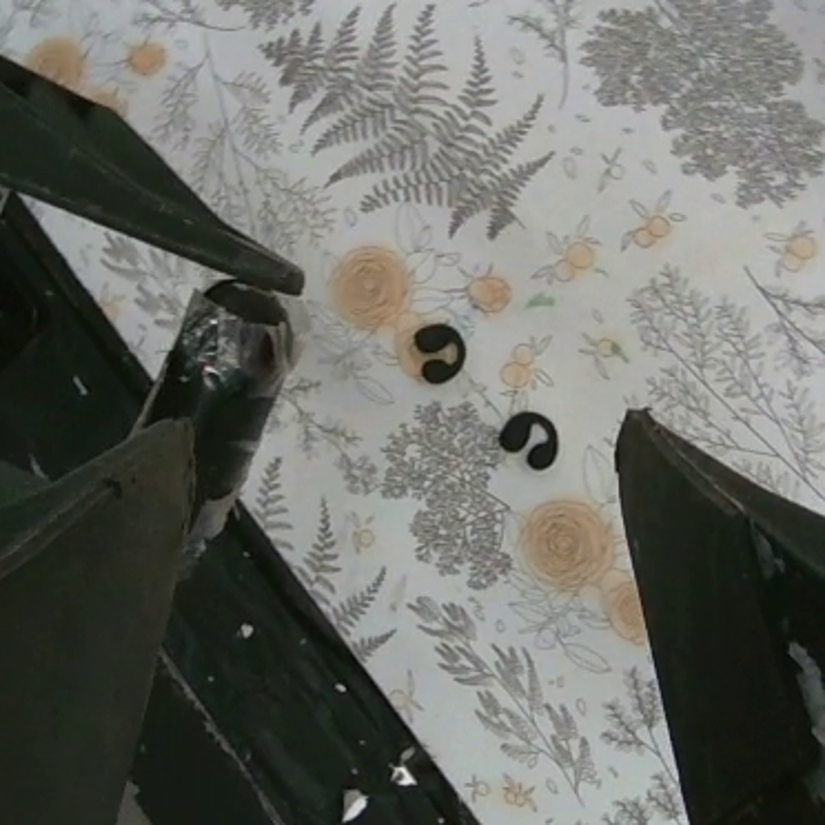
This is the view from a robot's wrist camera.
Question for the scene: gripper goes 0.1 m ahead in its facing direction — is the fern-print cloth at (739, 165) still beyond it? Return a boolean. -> True
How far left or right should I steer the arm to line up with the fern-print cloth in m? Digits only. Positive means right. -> 0.144
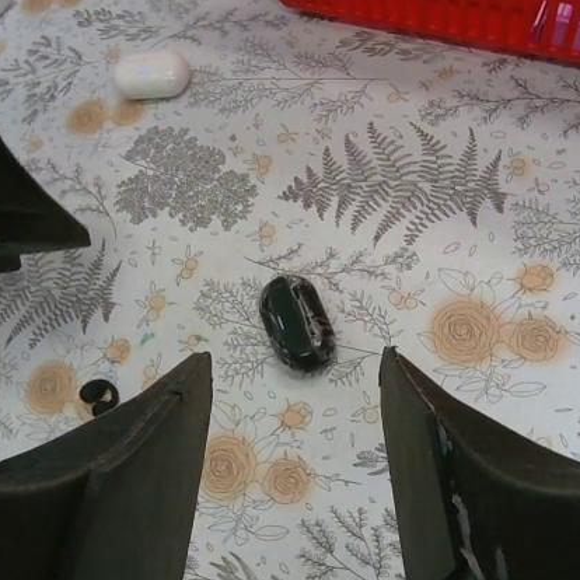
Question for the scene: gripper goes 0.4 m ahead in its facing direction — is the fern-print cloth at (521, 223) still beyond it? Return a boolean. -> False
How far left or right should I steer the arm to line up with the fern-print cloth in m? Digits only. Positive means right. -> 0.144
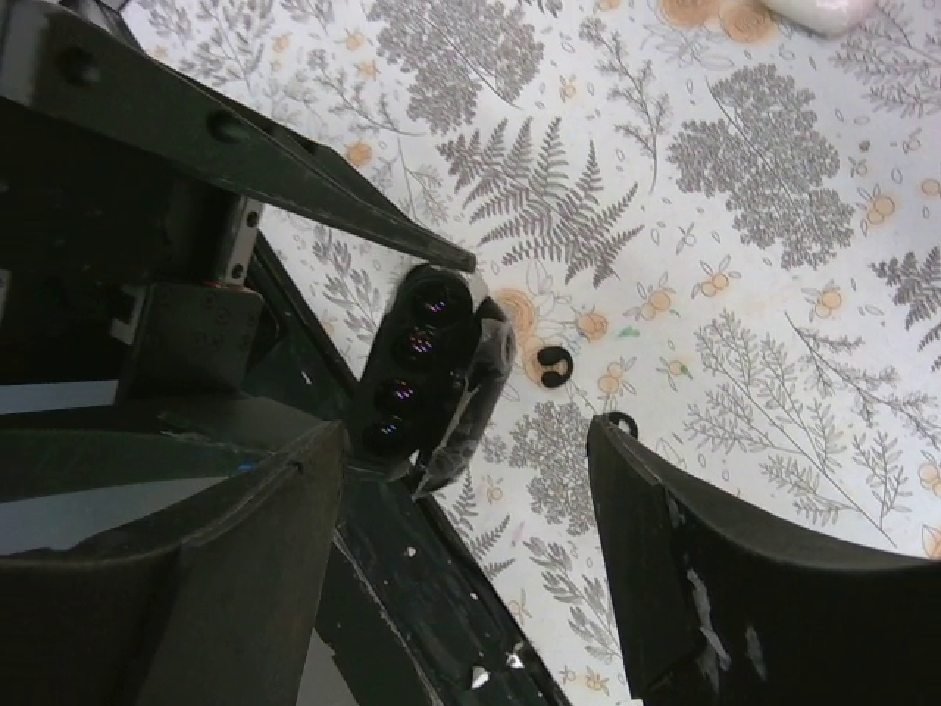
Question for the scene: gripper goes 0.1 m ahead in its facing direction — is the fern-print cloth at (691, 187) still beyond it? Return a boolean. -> True
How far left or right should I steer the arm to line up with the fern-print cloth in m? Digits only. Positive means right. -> 0.138
